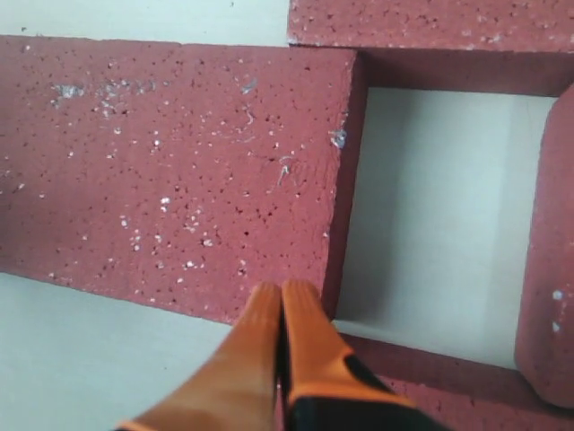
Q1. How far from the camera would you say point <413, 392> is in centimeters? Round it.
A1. 16

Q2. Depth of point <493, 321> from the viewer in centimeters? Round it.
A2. 20

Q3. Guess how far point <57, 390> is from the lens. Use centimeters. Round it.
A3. 25

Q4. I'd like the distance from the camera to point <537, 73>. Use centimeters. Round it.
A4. 18

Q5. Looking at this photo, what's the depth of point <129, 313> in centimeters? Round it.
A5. 24

